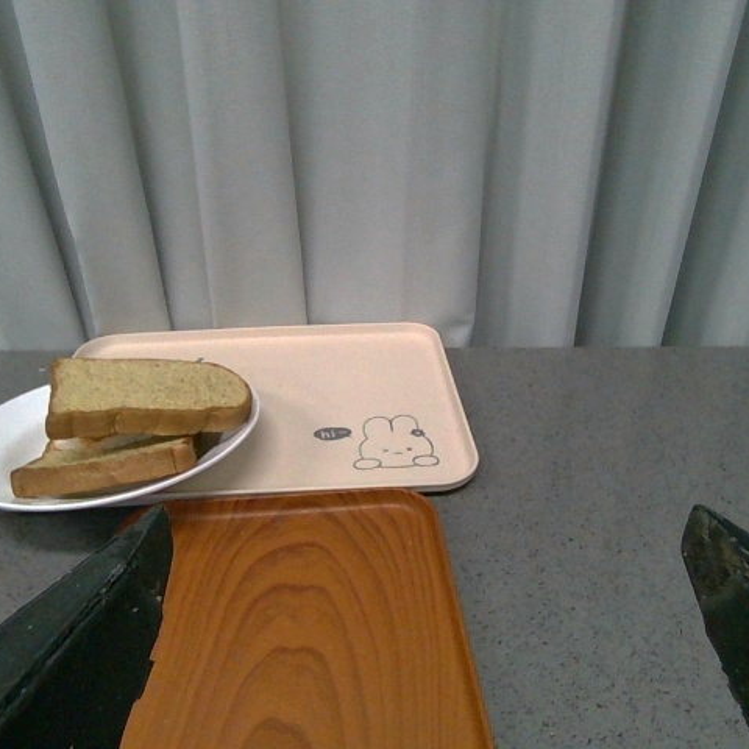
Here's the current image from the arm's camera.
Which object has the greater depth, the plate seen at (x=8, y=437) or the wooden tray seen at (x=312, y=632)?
plate
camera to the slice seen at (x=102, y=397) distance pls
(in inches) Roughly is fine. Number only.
17
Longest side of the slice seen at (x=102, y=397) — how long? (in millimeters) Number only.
137
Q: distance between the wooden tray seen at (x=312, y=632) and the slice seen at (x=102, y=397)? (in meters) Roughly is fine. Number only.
0.22
